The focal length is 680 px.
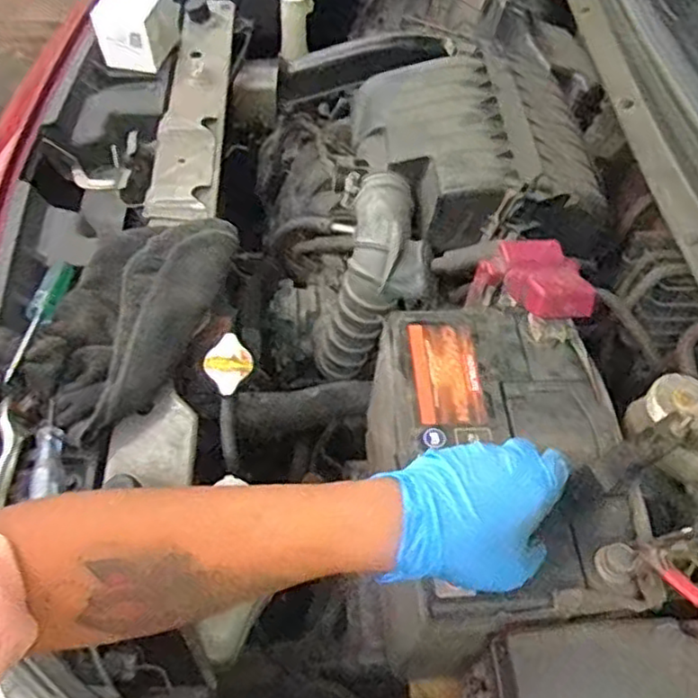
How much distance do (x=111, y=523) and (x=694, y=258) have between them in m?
0.510

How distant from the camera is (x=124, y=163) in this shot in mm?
796

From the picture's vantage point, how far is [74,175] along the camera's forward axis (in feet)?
2.590

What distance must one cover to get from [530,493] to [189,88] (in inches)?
27.57

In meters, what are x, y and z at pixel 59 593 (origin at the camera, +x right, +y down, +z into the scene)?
(-0.142, 0.120, 0.336)

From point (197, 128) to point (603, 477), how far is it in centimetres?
60.4

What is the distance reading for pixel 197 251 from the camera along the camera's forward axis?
66.1 centimetres

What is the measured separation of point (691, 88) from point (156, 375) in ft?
1.805

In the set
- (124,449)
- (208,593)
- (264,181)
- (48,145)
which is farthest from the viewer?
(264,181)

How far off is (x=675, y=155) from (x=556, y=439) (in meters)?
0.308

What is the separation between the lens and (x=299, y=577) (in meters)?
0.366

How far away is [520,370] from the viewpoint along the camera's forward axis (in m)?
0.558

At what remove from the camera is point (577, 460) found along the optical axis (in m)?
0.507

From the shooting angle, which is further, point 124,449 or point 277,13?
point 277,13

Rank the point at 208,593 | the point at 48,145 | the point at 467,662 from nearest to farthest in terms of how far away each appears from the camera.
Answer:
the point at 208,593 → the point at 467,662 → the point at 48,145

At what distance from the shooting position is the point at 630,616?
439mm

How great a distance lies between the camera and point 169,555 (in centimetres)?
34.8

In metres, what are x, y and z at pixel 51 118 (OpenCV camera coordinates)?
(-0.340, -0.264, 0.804)

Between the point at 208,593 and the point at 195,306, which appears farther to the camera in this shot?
the point at 195,306

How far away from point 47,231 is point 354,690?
56.6cm

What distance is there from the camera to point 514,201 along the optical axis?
0.629m

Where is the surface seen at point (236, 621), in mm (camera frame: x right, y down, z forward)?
(-98, 236, 588)

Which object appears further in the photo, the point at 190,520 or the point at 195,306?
the point at 195,306
